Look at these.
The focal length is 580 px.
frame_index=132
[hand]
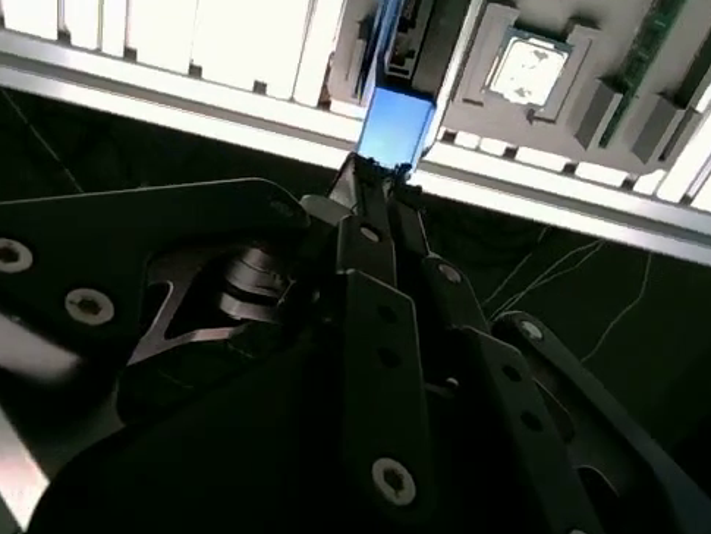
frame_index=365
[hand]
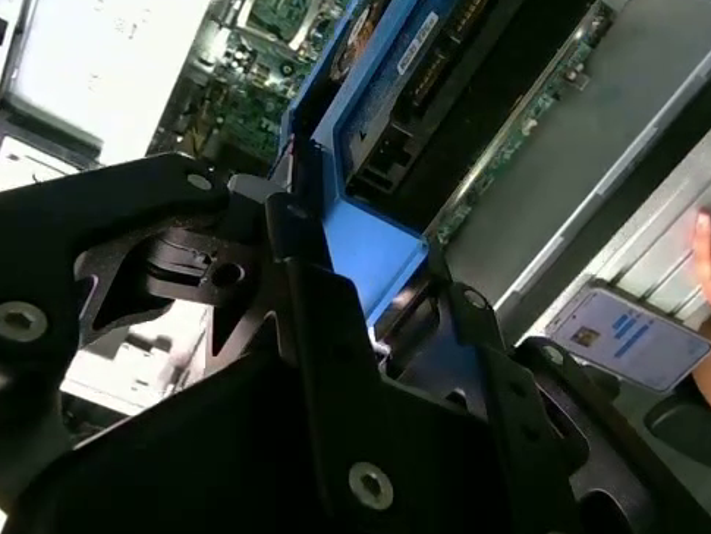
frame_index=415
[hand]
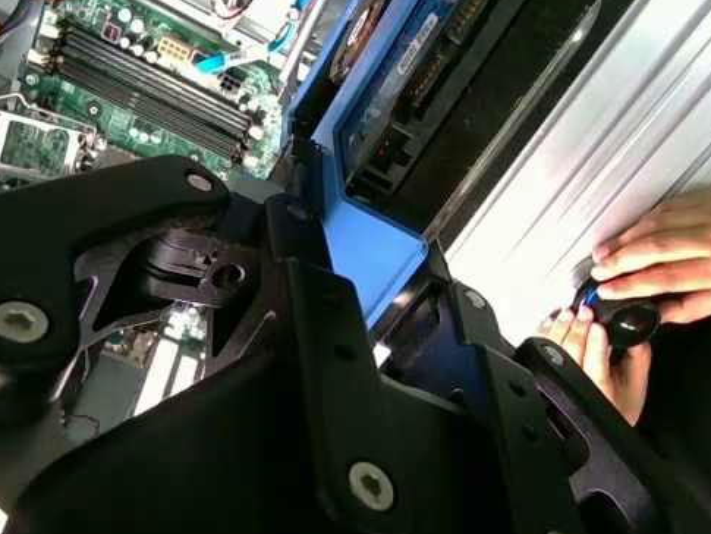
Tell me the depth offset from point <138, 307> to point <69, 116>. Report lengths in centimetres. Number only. 28.3
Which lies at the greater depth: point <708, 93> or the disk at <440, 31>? point <708, 93>
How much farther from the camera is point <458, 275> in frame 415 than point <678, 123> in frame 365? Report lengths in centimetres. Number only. 17.7
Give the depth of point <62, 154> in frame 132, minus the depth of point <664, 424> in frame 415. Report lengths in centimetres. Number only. 69.4
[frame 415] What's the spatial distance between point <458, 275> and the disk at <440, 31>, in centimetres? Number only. 37.9
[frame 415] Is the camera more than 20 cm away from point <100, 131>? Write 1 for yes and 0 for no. 1
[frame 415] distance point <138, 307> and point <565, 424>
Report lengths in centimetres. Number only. 8.2
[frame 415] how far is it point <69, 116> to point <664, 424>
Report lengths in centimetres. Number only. 57.9
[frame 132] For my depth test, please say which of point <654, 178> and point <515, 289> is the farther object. point <515, 289>
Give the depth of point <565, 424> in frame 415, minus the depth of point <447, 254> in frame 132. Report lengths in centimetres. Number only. -128.0
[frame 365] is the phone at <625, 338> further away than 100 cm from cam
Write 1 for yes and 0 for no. 0
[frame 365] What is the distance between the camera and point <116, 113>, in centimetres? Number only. 30.5
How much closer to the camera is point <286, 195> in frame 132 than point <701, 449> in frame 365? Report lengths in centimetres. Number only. 74.0
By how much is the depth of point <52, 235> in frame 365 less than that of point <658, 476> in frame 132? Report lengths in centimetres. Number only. 2.3
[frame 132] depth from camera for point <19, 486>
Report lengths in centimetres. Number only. 6.6
